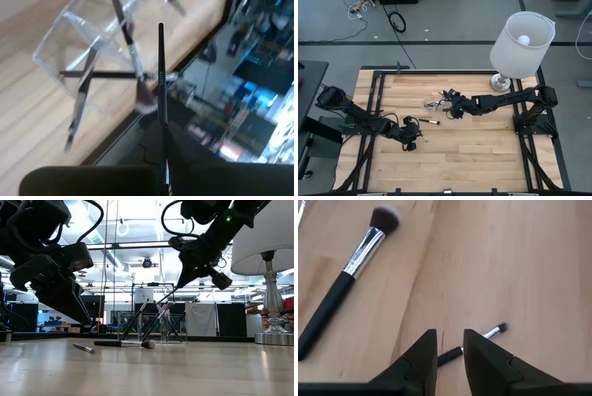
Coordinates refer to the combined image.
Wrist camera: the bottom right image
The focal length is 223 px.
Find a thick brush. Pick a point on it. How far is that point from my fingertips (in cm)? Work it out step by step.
Where the fingertips would meet: pixel (451, 341), depth: about 11.0 cm
Thick brush: pixel (343, 282), depth: about 16.2 cm
Ahead = object depth - fingertip depth = 16.2 - 11.0 = 5.2 cm
Right of the fingertips: about -7.4 cm
Down from the fingertips: about -3.4 cm
Total distance = sqrt(ahead^2 + right^2 + down^2) = sqrt(5.2^2 + (-7.4)^2 + (-3.4)^2) = 9.7 cm
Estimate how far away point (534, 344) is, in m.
0.15
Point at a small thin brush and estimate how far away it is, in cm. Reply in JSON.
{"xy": [494, 332], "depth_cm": 15.3}
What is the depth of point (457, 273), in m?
0.17
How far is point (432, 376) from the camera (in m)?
0.08
